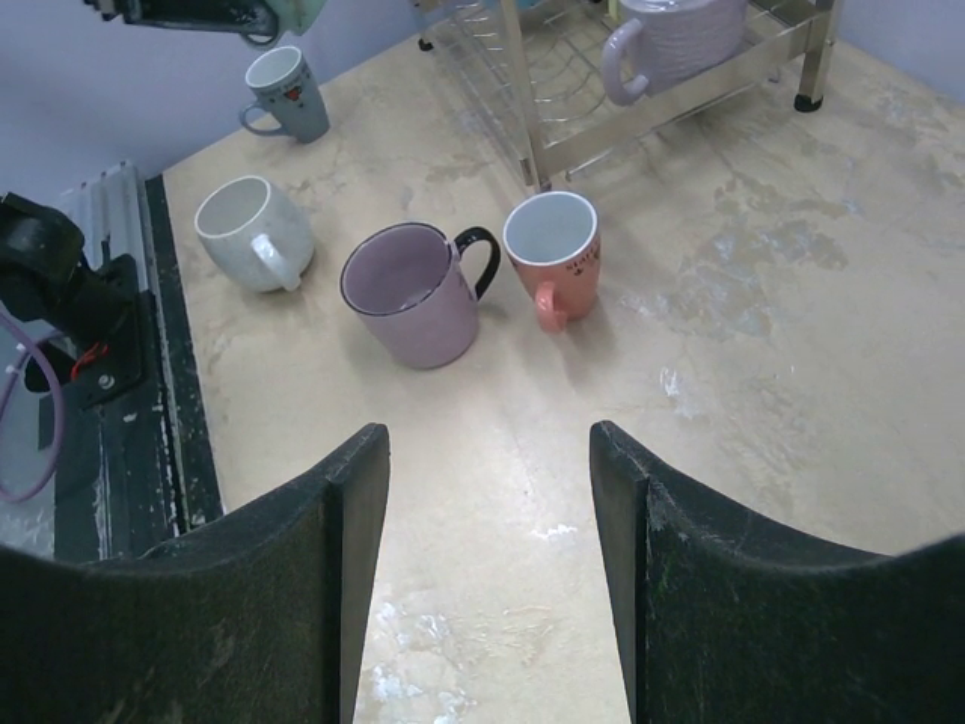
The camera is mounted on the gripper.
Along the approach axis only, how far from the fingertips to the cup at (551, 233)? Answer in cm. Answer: Around 28 centimeters
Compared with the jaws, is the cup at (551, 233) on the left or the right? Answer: Right
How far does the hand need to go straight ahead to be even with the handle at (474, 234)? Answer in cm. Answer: Around 28 centimeters
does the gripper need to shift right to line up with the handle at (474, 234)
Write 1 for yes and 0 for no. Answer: 0
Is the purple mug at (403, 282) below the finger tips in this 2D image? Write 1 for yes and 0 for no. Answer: 0
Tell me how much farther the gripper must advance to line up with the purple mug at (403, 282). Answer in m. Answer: Around 0.29 meters
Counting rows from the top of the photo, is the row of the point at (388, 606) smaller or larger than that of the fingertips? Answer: Larger
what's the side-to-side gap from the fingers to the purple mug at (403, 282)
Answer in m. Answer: Left by 0.07 meters
